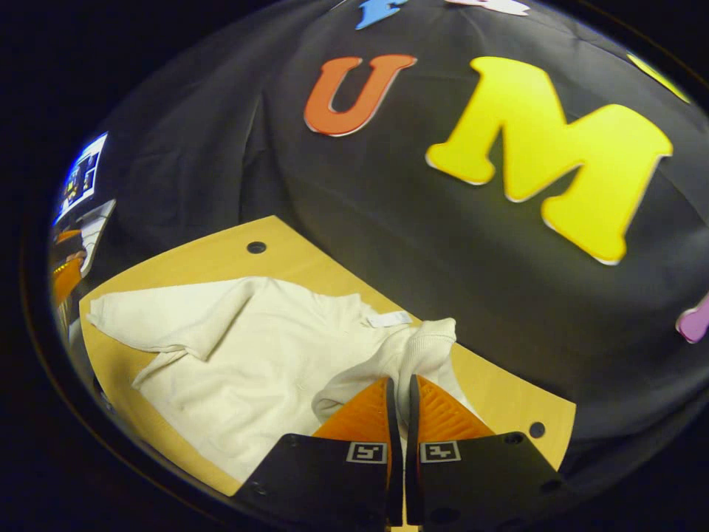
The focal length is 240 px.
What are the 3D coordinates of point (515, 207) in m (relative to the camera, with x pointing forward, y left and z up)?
(0.295, -0.244, 0.108)

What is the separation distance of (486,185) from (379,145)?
231 millimetres

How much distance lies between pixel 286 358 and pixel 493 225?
0.431 meters

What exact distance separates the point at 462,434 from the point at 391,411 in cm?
3.4

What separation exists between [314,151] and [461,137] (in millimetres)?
371

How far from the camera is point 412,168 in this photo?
39.4 cm

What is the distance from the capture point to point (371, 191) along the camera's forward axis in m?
0.476

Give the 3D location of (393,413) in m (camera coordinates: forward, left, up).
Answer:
(0.086, -0.013, -0.074)

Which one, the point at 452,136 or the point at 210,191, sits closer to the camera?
the point at 452,136

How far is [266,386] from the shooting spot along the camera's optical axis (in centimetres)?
30.9

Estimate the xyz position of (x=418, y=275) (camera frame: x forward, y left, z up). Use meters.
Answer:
(0.488, -0.134, -0.022)

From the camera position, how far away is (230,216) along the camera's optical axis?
879 millimetres

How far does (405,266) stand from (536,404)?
50.2cm

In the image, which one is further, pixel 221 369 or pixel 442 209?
pixel 442 209

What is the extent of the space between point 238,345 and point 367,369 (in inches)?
12.76

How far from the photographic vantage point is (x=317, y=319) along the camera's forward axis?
0.472 m

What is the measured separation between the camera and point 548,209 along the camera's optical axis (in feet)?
0.843

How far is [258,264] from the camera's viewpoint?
1.926ft

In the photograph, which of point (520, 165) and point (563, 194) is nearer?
point (563, 194)

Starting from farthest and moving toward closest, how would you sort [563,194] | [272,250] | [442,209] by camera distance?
[272,250] > [442,209] > [563,194]

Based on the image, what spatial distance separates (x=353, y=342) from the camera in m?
0.438

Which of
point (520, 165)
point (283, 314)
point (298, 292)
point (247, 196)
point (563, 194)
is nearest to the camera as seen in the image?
point (563, 194)

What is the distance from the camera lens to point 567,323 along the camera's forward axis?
11.36 inches
